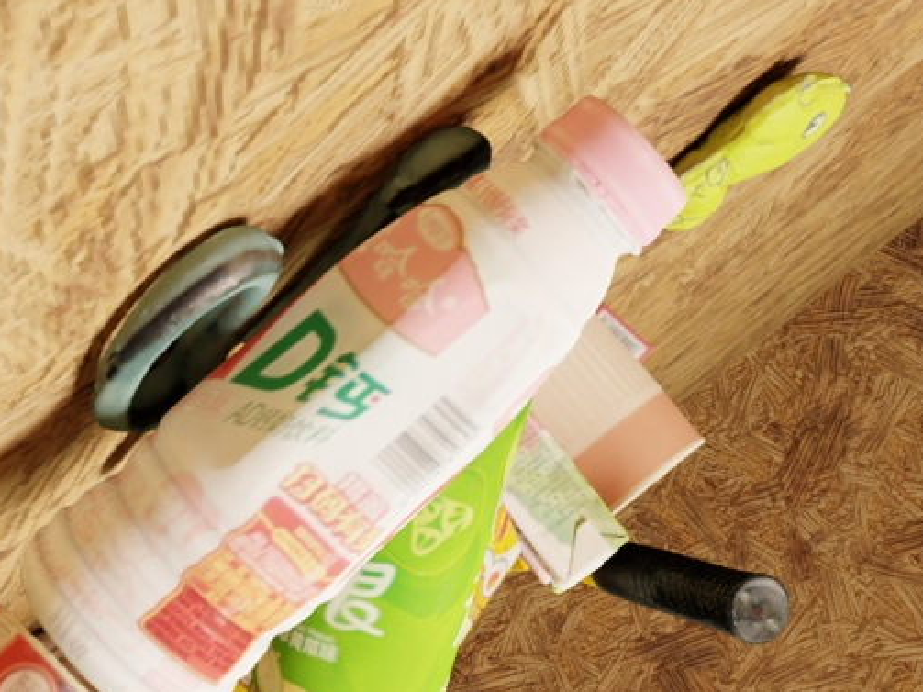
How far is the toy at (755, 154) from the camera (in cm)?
76.4
